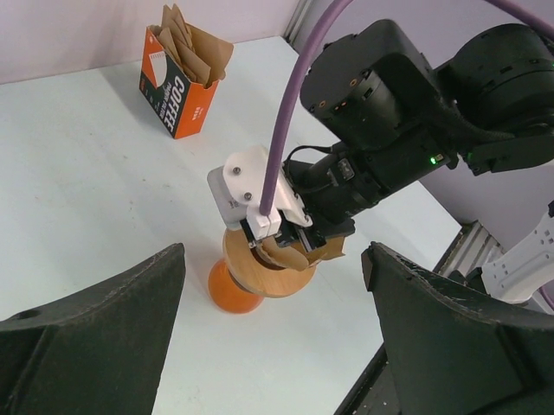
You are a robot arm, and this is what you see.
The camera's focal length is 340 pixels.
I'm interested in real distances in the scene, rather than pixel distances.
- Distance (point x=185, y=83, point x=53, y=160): 9 in
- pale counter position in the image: x=86, y=190
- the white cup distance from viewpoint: White cup not found
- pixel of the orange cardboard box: x=177, y=99
